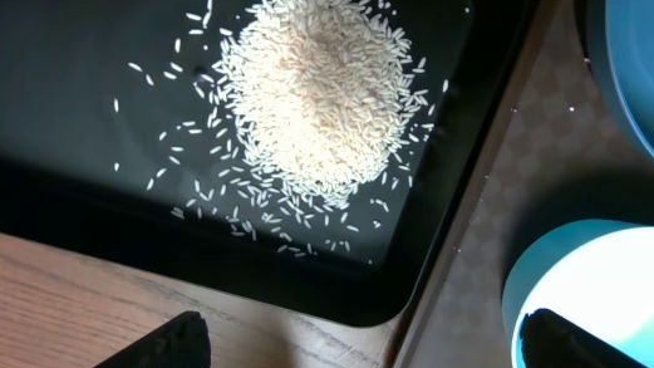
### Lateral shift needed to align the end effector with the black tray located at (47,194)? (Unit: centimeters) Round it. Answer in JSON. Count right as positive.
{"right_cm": -17}

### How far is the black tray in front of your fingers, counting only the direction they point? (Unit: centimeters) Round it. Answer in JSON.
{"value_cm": 12}

